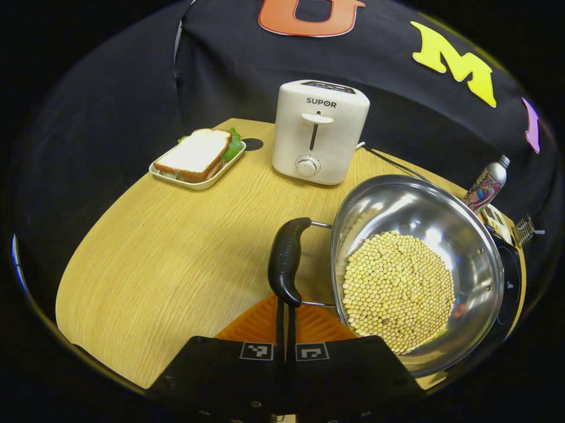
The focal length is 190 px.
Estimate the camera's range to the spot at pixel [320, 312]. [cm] Approximately 10.6 cm.
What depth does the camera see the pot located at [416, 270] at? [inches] Approximately 7.0 in.
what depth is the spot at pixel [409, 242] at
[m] Approximately 0.207 m.
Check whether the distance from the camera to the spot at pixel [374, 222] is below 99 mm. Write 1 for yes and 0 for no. 0
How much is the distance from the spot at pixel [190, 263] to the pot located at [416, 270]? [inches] Approximately 10.3 in.
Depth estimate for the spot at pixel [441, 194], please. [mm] Approximately 197 mm.
